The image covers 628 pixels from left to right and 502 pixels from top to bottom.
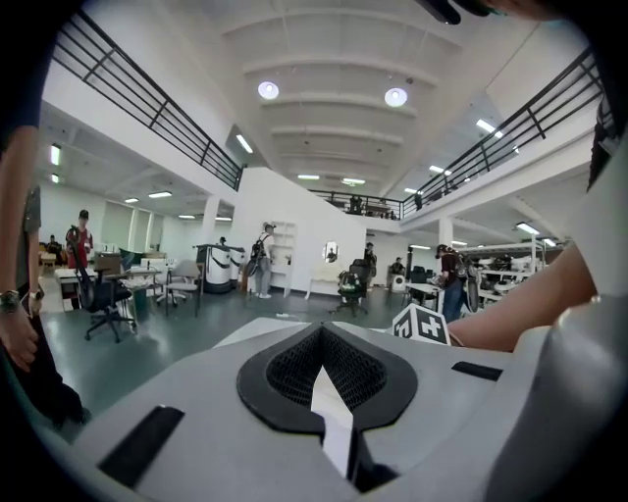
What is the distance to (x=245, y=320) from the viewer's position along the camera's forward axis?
192.9 cm

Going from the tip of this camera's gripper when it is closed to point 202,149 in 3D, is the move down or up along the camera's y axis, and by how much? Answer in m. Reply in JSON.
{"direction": "up", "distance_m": 2.305}

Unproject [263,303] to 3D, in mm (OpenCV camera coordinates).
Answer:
(-1047, 1020, 2702)

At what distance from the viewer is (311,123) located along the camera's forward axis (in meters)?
4.35

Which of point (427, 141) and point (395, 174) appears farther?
point (395, 174)

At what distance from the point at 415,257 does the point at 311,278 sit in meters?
5.23

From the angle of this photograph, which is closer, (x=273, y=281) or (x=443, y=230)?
(x=443, y=230)

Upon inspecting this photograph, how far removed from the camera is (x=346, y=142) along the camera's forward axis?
5.04 meters

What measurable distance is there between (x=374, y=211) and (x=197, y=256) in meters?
5.58

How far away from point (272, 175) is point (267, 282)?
2.90 m

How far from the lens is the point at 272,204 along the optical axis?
3.78 m

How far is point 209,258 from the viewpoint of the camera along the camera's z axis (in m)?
2.62

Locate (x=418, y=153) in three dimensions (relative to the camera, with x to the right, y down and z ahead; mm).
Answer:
(3191, -3096, 3656)

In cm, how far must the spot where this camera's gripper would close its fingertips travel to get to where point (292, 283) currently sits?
375.2

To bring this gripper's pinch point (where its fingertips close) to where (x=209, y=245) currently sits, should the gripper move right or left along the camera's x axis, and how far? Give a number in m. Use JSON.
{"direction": "left", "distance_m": 2.209}

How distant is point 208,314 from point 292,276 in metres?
2.17

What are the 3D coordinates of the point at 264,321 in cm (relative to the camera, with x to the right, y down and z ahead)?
(-27.4, 36.4, 70.4)

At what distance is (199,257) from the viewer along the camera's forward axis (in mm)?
2575

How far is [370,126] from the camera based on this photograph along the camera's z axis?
4.16 meters

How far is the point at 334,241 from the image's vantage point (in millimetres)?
3775

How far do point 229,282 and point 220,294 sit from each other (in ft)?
1.19

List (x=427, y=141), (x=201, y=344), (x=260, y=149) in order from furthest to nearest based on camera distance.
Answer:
(x=260, y=149) > (x=427, y=141) > (x=201, y=344)

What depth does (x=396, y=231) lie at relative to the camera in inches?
190.39

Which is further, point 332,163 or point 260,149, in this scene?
point 332,163

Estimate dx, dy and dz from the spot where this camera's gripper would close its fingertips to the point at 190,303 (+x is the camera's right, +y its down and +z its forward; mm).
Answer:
(-2073, 805, 1809)

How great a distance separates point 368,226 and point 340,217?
1.57 metres

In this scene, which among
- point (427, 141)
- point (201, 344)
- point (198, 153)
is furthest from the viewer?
point (427, 141)
